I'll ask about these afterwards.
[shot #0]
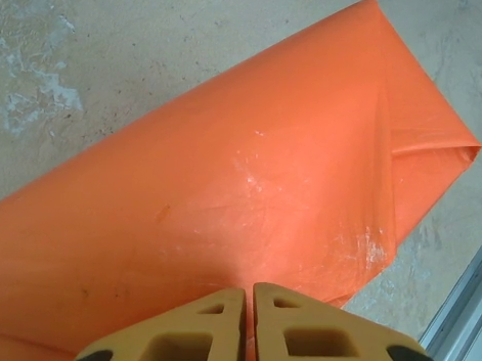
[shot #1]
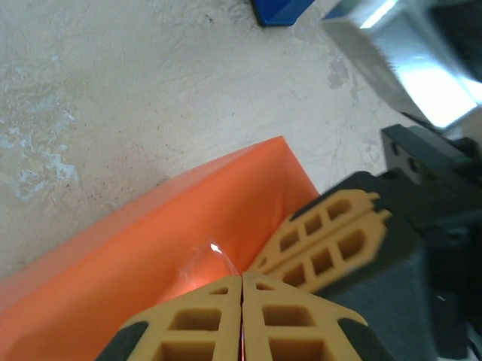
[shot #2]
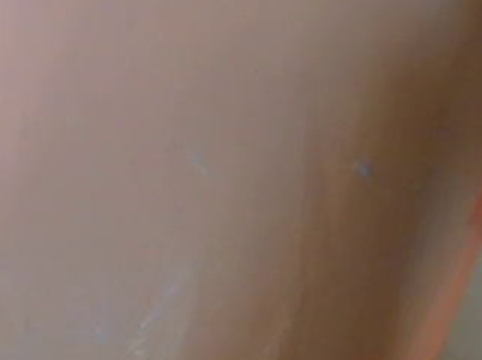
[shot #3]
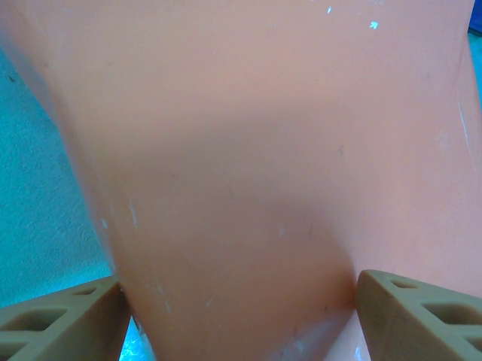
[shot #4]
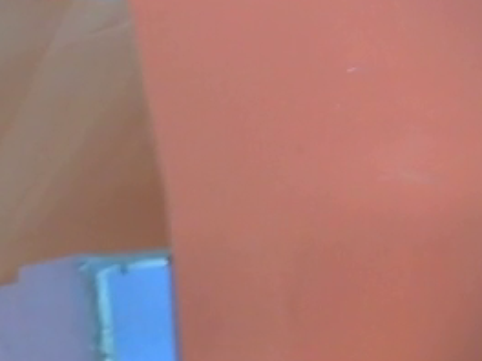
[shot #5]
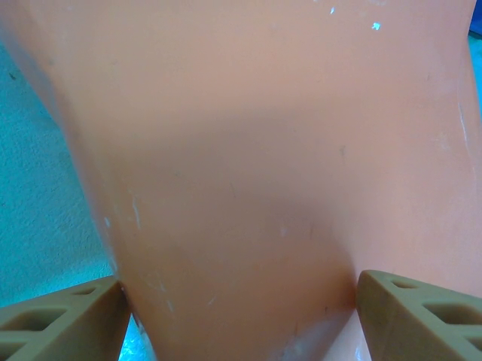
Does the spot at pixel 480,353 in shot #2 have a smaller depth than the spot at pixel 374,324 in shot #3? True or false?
False.
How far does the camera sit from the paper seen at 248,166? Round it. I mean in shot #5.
9 cm.
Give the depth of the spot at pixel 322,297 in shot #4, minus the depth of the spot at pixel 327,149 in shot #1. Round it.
-26 cm.
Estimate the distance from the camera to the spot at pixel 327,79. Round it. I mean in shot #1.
42 cm.
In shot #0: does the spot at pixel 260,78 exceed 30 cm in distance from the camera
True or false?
False.
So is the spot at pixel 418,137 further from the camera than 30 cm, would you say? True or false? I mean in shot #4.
False.
